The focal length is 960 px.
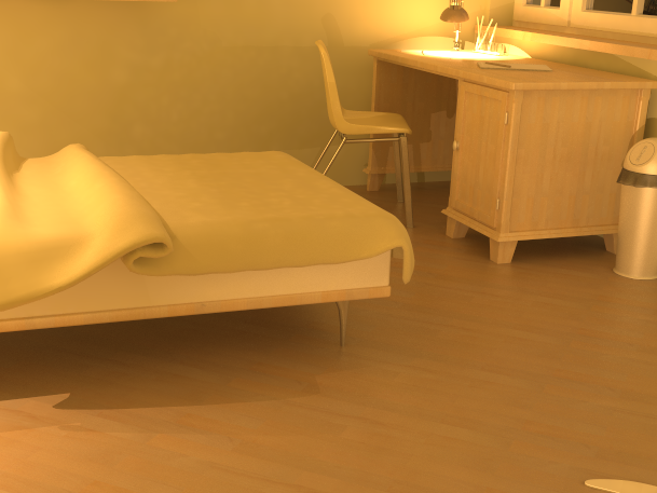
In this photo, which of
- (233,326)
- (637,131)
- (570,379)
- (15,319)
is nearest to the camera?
(15,319)

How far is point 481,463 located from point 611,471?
1.00ft

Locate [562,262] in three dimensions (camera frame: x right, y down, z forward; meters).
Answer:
(0.96, 0.07, 3.92)

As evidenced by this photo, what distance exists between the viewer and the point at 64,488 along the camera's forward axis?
6.84 feet

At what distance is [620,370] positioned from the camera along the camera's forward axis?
112 inches

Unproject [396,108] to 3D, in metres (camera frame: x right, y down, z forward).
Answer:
(0.35, -0.70, 4.96)

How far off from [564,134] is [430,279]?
2.68 feet

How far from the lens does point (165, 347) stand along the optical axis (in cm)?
289

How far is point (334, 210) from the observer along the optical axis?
2.84 metres

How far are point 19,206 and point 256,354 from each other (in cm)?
80

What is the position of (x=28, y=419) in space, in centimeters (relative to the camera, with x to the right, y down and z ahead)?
(-76, 44, 240)

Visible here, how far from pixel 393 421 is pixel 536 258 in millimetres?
1700

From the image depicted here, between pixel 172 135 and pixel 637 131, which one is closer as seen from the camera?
pixel 637 131

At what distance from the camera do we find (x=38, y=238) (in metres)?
2.47

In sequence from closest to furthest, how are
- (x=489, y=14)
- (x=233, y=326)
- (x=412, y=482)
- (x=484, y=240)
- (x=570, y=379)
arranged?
(x=412, y=482) → (x=570, y=379) → (x=233, y=326) → (x=484, y=240) → (x=489, y=14)

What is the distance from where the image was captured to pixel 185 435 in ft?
7.70

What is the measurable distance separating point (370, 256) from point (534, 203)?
1.34 meters

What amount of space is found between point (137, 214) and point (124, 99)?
2234 mm

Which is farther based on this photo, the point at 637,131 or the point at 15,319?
the point at 637,131

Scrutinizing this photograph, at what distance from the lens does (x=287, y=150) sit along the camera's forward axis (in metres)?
4.99

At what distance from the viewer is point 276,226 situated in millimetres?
2692

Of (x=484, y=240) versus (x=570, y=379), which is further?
(x=484, y=240)

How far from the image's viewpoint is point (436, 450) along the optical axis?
2.32 meters
